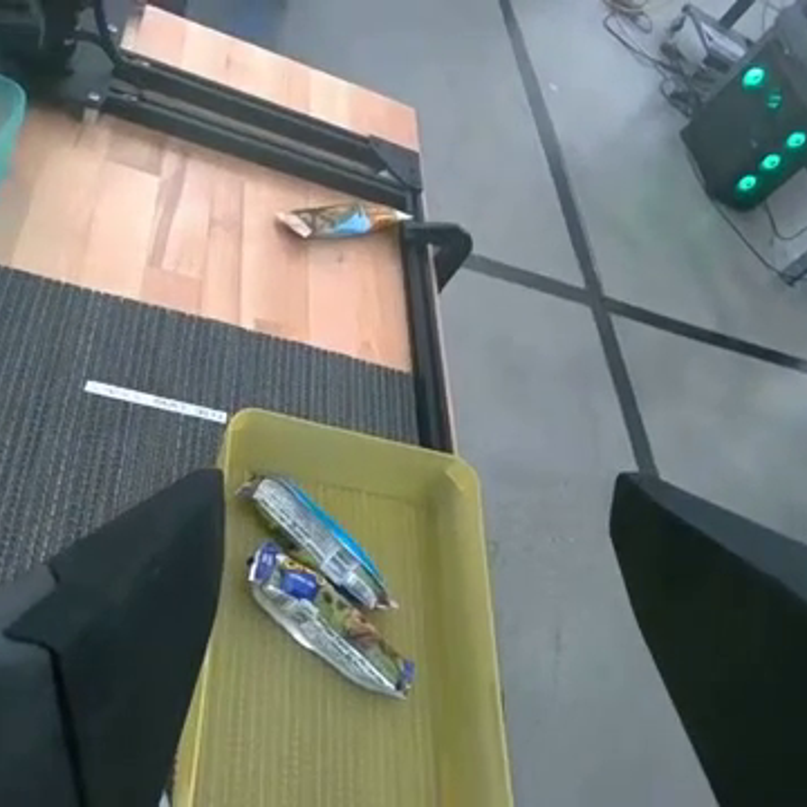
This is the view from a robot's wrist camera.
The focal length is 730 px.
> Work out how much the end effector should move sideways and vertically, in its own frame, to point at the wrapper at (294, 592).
4.7 centimetres to the left and 22.1 centimetres down.
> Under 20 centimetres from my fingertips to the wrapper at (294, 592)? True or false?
False.
